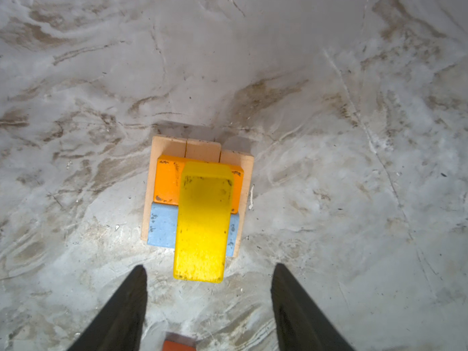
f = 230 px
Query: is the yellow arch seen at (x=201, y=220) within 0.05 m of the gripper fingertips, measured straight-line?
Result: Yes.
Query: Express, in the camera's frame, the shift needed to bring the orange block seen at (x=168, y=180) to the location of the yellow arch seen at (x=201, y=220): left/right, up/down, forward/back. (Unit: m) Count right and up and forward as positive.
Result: [+0.023, -0.017, -0.027]
